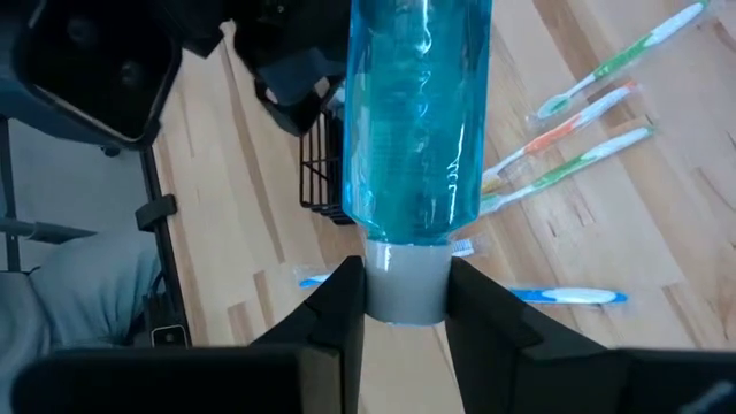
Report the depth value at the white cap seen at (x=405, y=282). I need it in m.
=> ~0.088 m
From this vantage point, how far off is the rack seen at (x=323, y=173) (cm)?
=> ~42.4 cm
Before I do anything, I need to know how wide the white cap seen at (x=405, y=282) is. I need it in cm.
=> ~2.0 cm
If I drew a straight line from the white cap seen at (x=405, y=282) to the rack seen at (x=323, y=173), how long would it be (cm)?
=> ~34.6 cm
